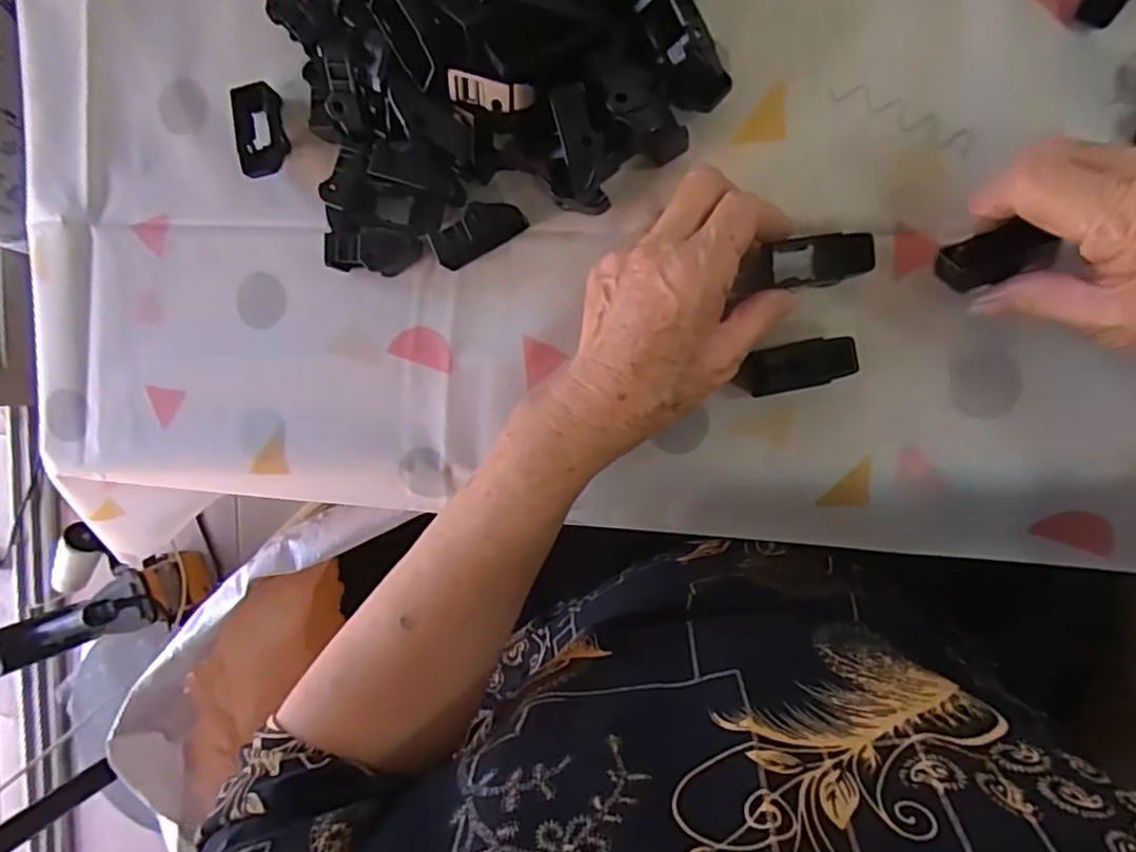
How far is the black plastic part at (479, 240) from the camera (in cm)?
34.5
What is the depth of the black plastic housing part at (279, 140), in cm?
36.7
